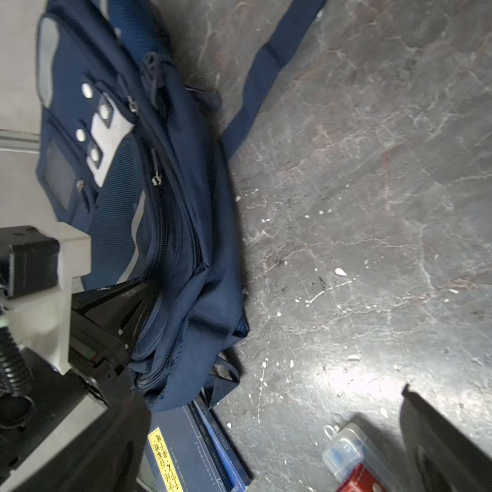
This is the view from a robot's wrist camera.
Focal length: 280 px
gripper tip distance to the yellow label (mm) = 422
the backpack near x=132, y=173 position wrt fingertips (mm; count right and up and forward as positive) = (-140, 29, 198)
